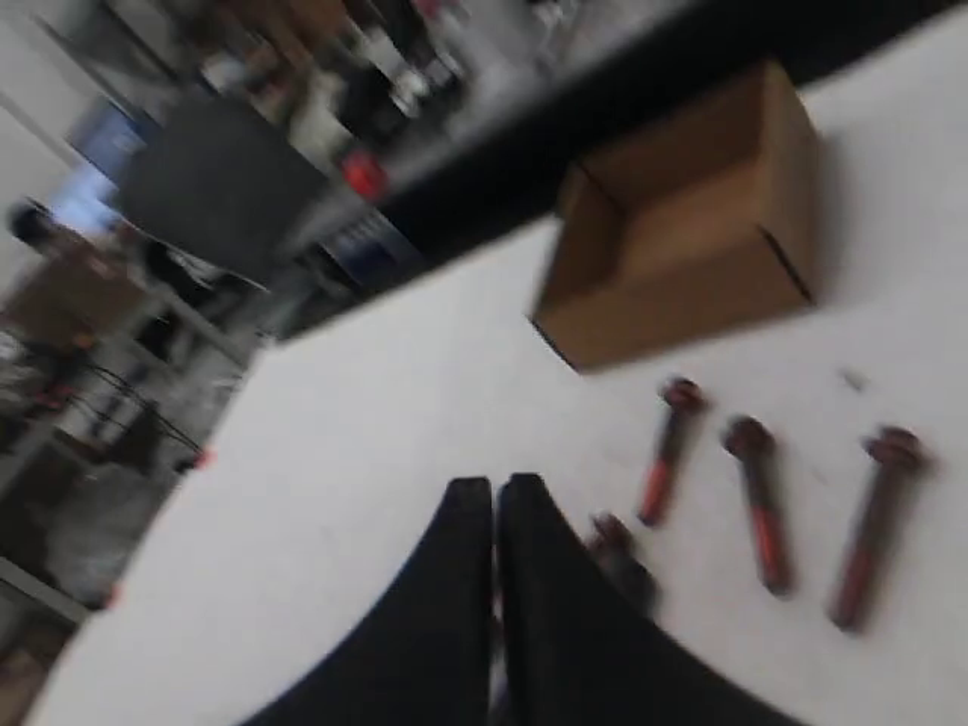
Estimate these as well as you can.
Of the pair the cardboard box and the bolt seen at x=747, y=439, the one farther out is the cardboard box.
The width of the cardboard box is 162 mm.
